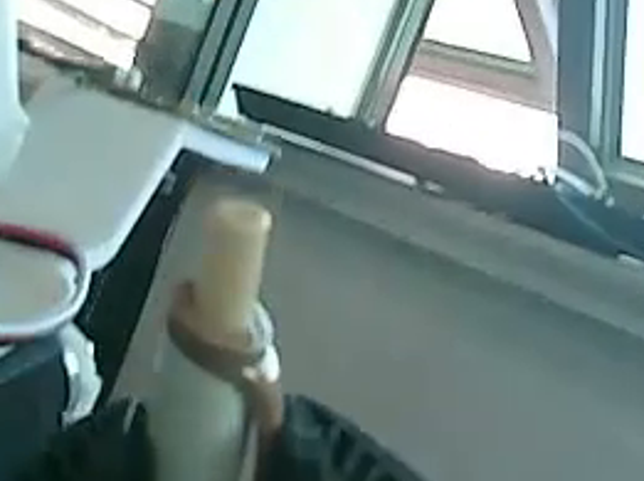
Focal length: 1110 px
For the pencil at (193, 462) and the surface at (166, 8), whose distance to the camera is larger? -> The surface at (166, 8)
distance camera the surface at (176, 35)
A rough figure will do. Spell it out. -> Twenty-nine inches
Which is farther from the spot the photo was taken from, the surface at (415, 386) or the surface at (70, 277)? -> The surface at (415, 386)
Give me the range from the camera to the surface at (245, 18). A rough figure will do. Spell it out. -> Twenty-eight inches
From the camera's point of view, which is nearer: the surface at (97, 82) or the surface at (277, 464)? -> The surface at (277, 464)
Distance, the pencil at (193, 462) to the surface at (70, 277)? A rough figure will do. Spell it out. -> Three inches
